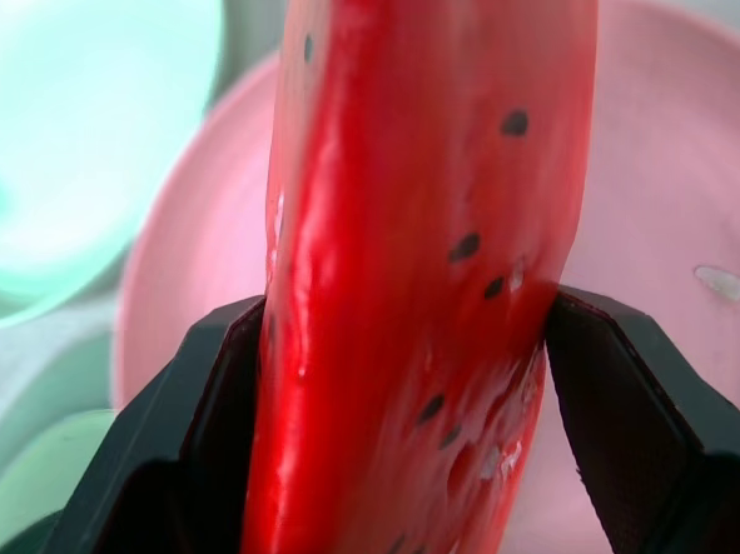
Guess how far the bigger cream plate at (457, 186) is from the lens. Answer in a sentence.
I can't see the bigger cream plate here.

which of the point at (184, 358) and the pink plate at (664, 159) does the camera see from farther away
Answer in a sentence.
The pink plate at (664, 159) is further away.

